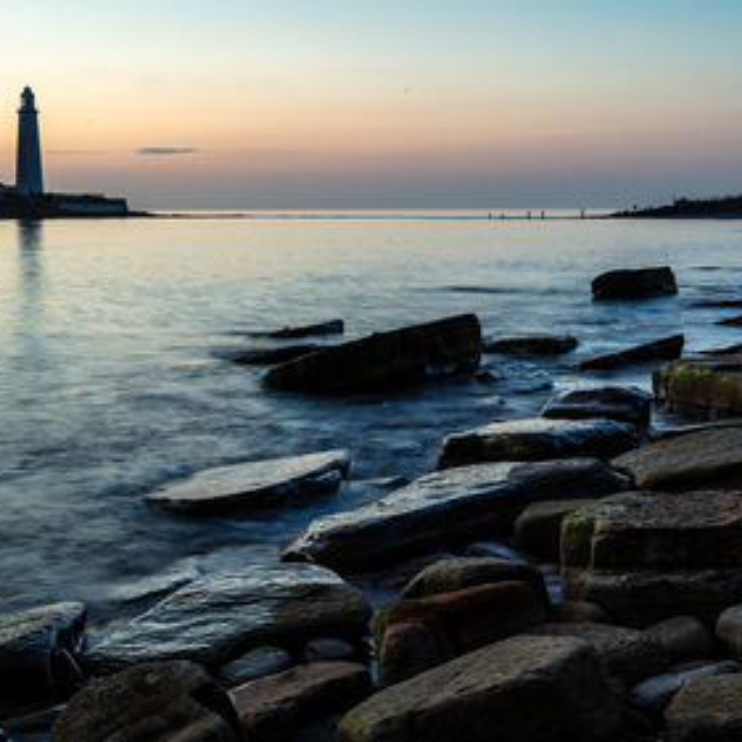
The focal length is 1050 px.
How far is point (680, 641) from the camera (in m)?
3.705
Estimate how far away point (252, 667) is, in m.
4.121
